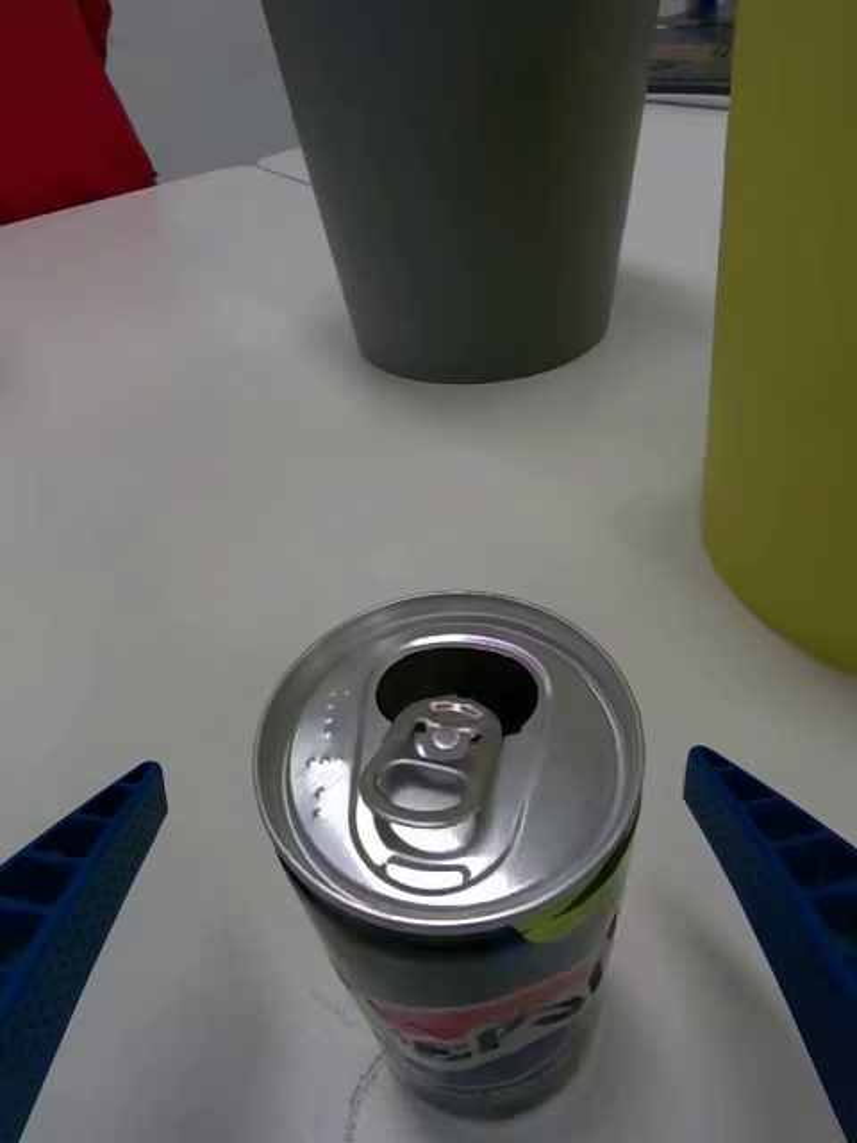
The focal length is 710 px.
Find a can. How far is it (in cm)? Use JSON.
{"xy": [463, 818], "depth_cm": 8.5}
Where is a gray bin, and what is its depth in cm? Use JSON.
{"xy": [456, 188], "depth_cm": 31.1}
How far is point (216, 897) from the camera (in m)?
0.181
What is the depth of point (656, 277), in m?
0.459
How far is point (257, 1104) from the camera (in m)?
0.147
